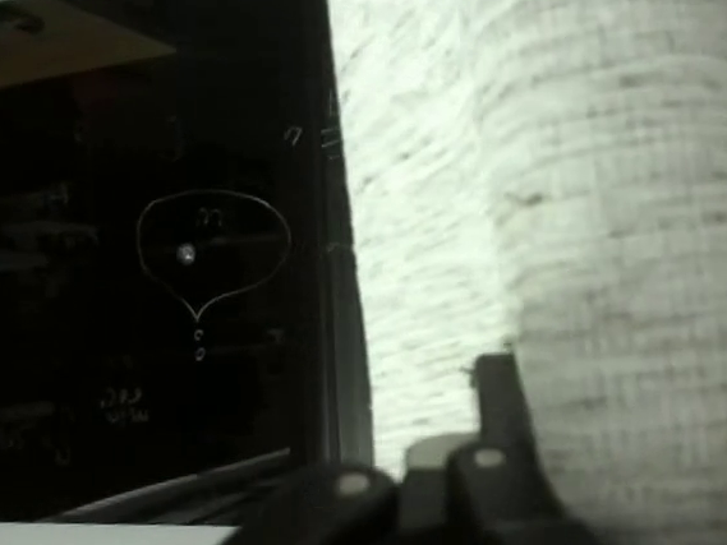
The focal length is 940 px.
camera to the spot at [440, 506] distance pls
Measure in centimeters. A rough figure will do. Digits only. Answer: 12
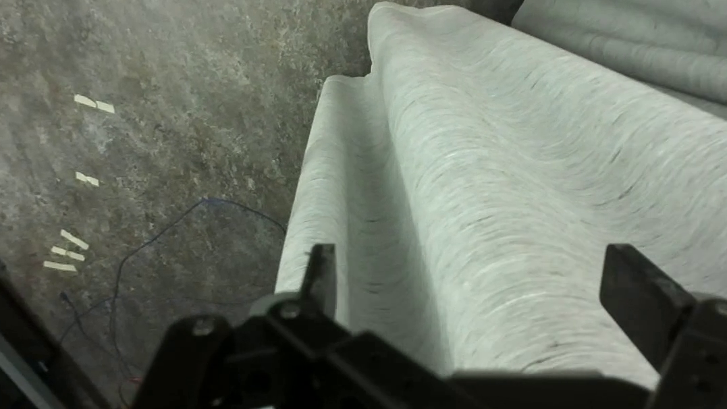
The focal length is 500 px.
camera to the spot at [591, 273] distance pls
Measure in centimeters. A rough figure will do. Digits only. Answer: 29
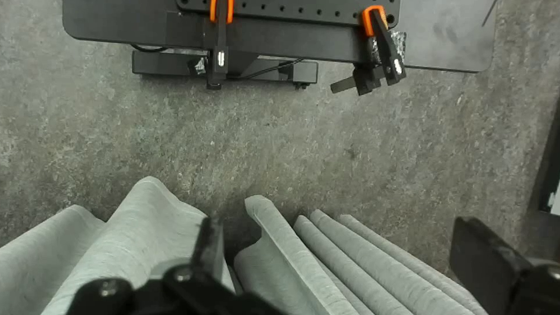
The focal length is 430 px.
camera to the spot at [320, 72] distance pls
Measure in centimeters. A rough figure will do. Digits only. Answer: 164
